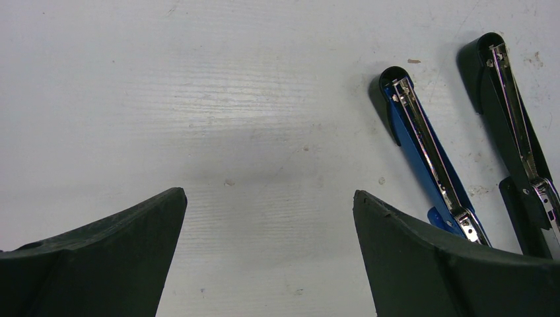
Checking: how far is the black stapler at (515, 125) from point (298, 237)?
approx. 21.0 centimeters
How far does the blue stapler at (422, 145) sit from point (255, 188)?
approx. 14.3 centimeters
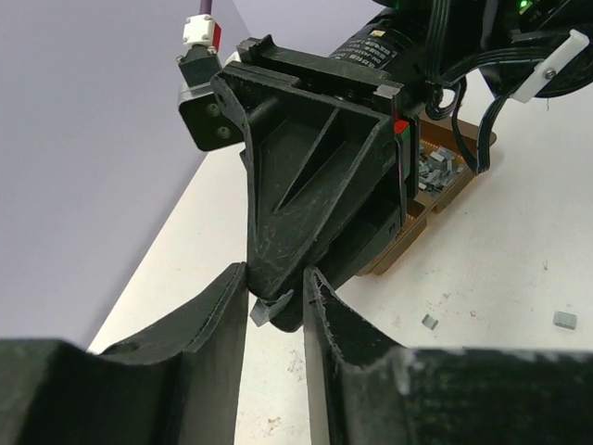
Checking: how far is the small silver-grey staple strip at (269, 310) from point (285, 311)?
approx. 1.3 centimeters
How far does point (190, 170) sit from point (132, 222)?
approx. 15.5 centimeters
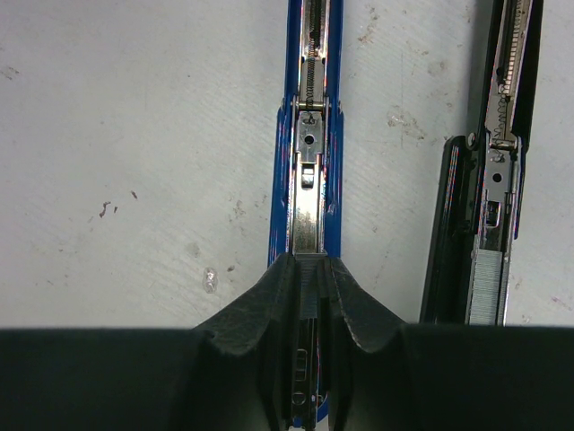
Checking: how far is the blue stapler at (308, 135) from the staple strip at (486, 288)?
approx. 10.0 centimeters
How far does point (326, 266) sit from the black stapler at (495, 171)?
approx. 9.0 centimeters
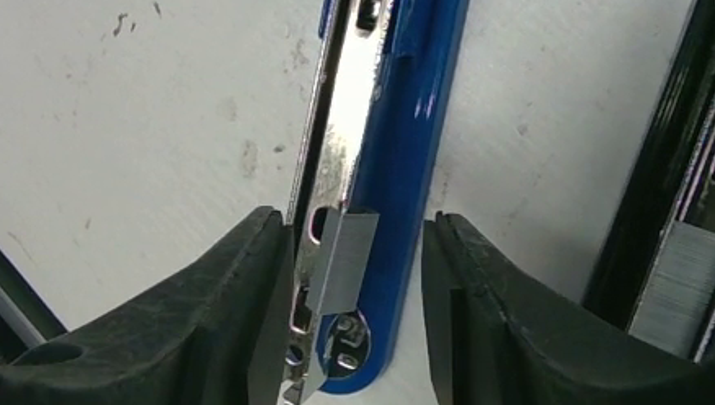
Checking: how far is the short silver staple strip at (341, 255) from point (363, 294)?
approx. 2.3 centimeters
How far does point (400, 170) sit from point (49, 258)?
approx. 15.1 centimeters
